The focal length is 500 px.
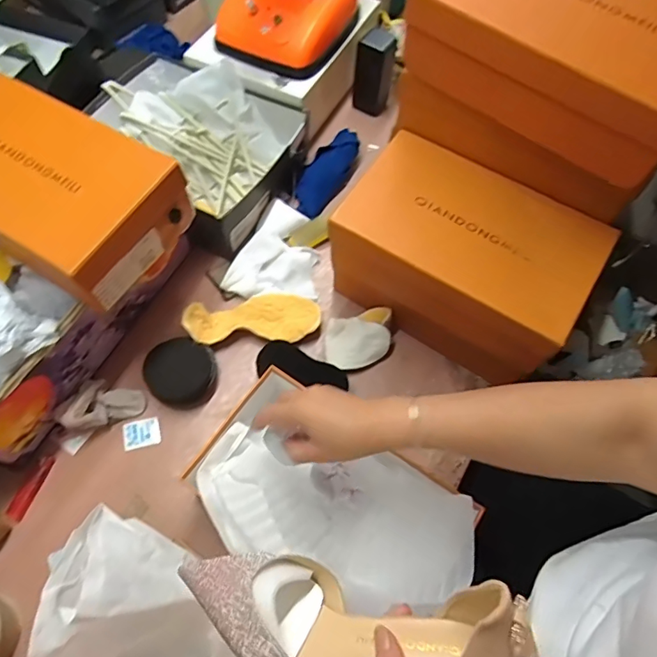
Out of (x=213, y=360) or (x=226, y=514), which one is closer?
(x=226, y=514)

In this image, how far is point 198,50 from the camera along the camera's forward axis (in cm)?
81.6

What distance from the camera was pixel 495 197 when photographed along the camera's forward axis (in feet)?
1.950

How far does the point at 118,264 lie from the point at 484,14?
51.1 centimetres

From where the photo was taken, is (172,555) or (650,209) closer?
(172,555)

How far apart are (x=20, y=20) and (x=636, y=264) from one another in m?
1.435

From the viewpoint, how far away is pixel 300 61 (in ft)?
2.545

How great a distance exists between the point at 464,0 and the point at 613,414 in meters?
0.490

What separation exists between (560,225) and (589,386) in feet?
0.818

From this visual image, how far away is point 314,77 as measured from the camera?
0.807m

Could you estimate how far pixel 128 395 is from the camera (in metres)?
0.649

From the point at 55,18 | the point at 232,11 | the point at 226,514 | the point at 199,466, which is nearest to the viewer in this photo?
the point at 226,514

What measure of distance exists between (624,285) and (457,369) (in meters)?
0.721

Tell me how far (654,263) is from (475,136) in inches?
33.22

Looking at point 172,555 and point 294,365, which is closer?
point 172,555

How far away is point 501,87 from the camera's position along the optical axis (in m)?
0.511

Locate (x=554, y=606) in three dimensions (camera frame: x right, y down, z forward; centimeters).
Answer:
(18.0, 22.2, 40.1)

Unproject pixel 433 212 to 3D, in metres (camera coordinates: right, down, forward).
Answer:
(0.123, -0.136, 0.589)

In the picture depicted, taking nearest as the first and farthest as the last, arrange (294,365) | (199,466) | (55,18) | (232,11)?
(199,466)
(294,365)
(232,11)
(55,18)

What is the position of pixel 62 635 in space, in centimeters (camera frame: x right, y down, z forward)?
(-24.4, 28.2, 44.9)

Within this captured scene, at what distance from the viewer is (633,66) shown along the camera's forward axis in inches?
20.25

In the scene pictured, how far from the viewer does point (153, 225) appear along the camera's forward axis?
55.7 cm

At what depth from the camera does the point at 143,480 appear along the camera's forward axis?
2.039ft
